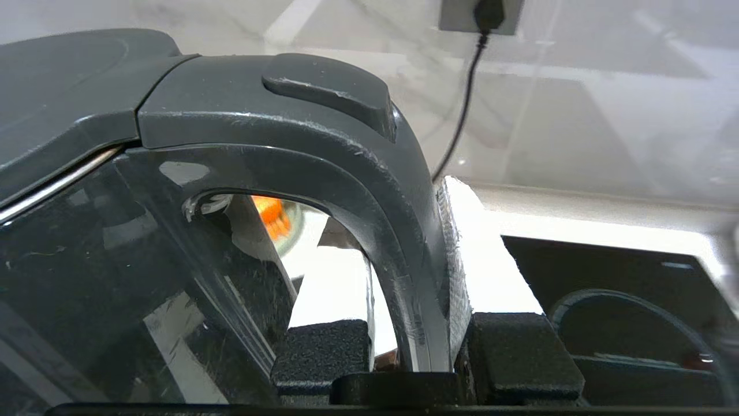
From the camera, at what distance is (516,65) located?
45.0cm

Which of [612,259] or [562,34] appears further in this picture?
[612,259]

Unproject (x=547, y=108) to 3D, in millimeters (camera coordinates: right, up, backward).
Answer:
(227, 135, -482)

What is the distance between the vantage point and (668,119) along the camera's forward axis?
0.477m

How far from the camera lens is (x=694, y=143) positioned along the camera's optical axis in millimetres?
497

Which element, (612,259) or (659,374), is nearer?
(659,374)

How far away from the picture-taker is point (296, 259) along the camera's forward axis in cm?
50.6

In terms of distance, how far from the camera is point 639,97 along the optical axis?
18.17 inches

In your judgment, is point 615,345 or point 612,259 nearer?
point 615,345

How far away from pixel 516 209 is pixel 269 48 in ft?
1.386

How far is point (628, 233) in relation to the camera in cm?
57.3

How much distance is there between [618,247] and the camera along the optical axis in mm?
549

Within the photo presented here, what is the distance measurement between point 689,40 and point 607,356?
0.364m

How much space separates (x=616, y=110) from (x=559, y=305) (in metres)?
0.259

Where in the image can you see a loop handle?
[358, 168]

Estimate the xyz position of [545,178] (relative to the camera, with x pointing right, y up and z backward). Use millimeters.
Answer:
(260, 51, -556)

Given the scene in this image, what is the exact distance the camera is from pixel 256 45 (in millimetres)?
465

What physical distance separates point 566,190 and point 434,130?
8.98 inches

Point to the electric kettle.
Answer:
(87, 277)
